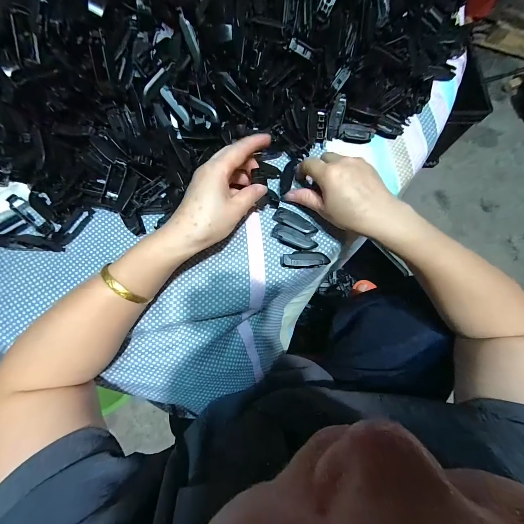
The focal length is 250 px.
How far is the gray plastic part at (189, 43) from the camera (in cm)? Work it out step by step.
Opposite edges: (180, 11), (200, 66)
True size: about 6.4 cm
Size in the image = sqrt((200 - 180)^2 + (66 - 11)^2) = 59 px
Depth = focal length * true size / size in the image = 250 * 6.4 / 59 = 27.1 cm
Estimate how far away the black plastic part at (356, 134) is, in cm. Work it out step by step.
Opposite edges: (338, 130), (373, 136)
True size: about 4.8 cm
Size in the image = sqrt((373 - 338)^2 + (136 - 130)^2) = 36 px
Depth = focal length * true size / size in the image = 250 * 4.8 / 36 = 33.3 cm
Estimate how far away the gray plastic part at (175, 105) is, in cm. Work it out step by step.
Opposite edges: (162, 87), (191, 128)
True size: about 5.6 cm
Size in the image = sqrt((191 - 162)^2 + (128 - 87)^2) = 50 px
Depth = focal length * true size / size in the image = 250 * 5.6 / 50 = 28.0 cm
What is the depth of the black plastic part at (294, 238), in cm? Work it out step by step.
Opposite edges: (272, 229), (314, 248)
True size: about 5.5 cm
Size in the image = sqrt((314 - 272)^2 + (248 - 229)^2) = 46 px
Depth = focal length * true size / size in the image = 250 * 5.5 / 46 = 29.9 cm
